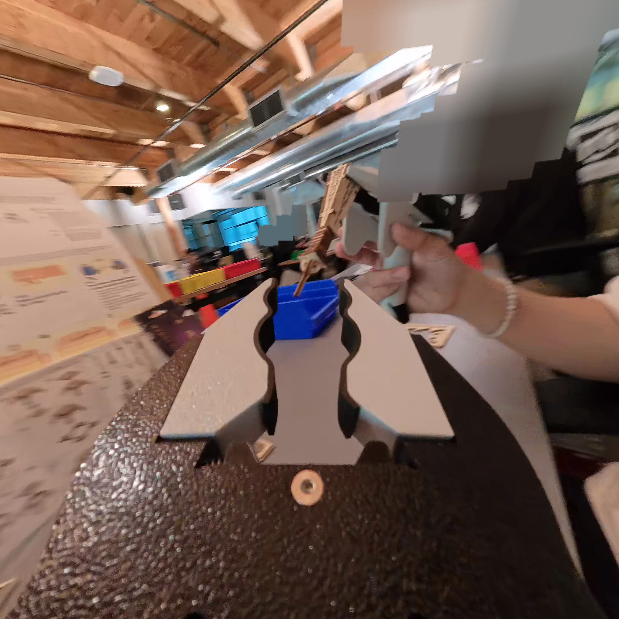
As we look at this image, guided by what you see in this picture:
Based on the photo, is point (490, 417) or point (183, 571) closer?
point (183, 571)

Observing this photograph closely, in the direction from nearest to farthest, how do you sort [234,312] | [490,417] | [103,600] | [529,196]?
[103,600] → [490,417] → [234,312] → [529,196]

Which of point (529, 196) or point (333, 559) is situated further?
point (529, 196)

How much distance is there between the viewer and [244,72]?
386.4 centimetres

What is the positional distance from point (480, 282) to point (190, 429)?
309mm

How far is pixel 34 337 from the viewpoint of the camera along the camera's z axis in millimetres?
378

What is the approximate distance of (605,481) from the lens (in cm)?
24.9

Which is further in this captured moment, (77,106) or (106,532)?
(77,106)

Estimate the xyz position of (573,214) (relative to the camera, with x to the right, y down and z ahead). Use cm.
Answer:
(93.5, -33.5, 91.9)

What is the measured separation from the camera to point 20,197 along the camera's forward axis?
0.47 metres

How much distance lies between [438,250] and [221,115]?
5.93m

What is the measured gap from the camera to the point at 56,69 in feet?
9.97

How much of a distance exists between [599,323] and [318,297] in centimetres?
60.0

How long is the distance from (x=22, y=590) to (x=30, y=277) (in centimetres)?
39.5

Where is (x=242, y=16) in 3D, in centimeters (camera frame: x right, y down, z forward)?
(-68.1, -299.6, 265.7)

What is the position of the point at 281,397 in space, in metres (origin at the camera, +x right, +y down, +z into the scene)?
(-0.046, 0.145, 0.425)

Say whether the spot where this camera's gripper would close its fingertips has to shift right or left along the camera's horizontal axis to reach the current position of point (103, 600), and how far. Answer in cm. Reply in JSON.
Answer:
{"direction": "left", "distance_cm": 3.0}

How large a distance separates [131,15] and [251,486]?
14.327 ft

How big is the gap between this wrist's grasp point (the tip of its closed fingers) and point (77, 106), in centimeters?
533.0

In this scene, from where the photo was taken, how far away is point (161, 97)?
3901mm

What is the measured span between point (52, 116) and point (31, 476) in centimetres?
496.7

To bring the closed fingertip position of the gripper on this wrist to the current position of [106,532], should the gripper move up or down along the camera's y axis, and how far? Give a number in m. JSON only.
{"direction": "down", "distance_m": 0.055}

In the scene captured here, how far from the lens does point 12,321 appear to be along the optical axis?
37.0 centimetres

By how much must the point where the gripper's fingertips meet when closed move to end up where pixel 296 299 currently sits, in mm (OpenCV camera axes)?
(-42, -20, 695)

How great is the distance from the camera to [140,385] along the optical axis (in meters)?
0.41

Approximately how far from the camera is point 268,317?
10.3 cm

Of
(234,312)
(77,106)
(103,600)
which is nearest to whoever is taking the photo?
(103,600)
